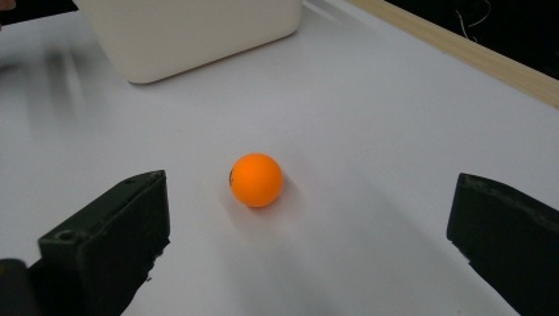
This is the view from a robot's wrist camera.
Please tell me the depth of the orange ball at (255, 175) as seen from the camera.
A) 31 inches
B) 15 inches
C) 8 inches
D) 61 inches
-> C
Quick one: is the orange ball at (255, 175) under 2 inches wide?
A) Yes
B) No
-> A
